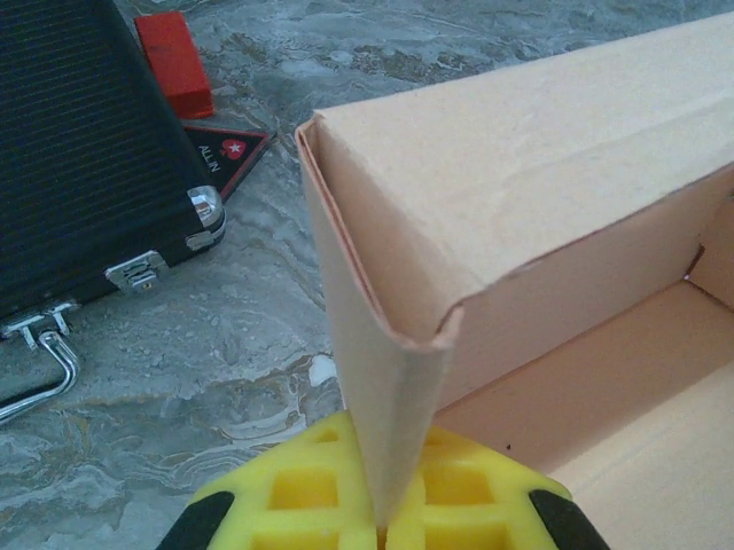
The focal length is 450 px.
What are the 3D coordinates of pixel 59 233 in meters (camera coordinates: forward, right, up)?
(0.202, -0.143, 0.019)

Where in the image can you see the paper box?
[539,218]

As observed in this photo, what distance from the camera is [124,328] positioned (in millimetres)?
258

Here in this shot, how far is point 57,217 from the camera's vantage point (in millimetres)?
204

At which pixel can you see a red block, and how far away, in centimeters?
(172, 62), 27.7 centimeters

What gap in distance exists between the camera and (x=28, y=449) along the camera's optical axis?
0.760 ft

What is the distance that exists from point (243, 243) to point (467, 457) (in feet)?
0.794

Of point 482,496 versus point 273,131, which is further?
point 273,131

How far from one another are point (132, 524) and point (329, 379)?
0.418ft

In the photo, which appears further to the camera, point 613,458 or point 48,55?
point 48,55

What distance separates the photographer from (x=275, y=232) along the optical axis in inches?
11.59

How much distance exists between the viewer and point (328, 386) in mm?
276

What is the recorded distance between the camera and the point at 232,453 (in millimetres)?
254

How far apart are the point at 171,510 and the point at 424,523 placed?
236 mm

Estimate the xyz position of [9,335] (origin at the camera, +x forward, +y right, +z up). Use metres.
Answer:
(0.218, -0.178, -0.029)

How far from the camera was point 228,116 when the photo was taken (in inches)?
12.14

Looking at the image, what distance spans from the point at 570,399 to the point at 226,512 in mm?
121

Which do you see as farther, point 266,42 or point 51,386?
point 266,42

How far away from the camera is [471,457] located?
2.81 inches
